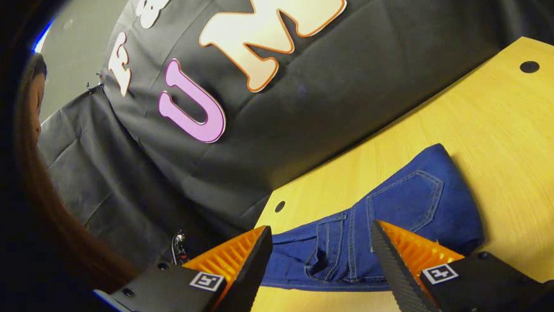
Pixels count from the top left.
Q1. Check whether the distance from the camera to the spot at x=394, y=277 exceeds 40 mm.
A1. Yep.

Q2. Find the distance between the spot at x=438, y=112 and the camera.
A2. 340 mm.

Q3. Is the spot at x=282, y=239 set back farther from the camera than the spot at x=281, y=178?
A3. Nope.

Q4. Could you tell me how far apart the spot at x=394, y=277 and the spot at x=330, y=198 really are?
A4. 408 mm.

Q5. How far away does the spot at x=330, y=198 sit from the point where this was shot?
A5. 477 mm.

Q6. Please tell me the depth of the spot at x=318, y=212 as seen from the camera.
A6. 476 mm.

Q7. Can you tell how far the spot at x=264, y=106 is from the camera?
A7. 546 mm.

